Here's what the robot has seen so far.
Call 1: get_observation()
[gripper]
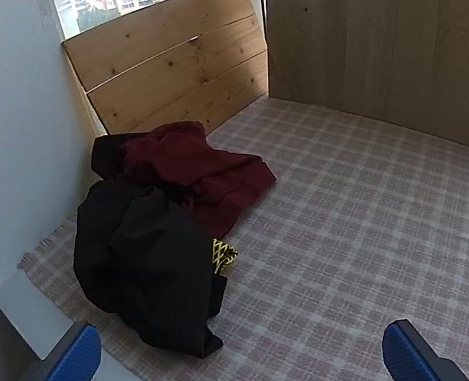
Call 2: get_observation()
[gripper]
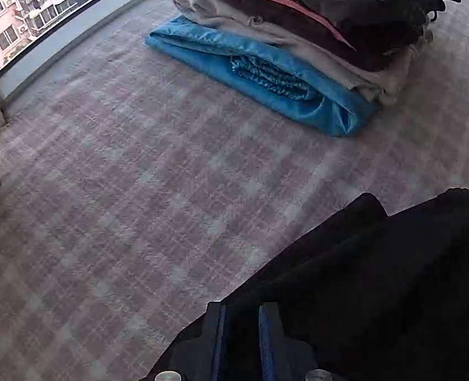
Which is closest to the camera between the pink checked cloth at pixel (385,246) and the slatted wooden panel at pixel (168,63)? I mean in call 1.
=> pink checked cloth
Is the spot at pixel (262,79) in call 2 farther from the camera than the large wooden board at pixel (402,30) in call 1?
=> No
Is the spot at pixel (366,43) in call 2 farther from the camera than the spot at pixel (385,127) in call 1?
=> No
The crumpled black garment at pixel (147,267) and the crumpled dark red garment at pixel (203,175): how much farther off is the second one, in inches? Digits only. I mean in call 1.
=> 6.0
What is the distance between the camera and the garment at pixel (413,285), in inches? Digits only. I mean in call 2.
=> 7.8
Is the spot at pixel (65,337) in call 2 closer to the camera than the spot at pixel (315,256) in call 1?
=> Yes
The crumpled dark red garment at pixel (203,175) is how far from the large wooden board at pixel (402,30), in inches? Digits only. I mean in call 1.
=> 17.2
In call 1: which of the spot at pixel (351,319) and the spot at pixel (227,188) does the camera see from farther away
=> spot at pixel (227,188)
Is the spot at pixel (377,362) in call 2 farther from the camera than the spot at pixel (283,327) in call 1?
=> No
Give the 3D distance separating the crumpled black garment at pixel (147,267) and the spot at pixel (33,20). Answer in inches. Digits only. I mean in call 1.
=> 15.1
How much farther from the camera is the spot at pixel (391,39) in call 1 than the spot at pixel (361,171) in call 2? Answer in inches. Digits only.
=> 9.3
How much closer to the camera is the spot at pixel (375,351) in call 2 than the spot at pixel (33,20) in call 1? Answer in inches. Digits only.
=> 7.5
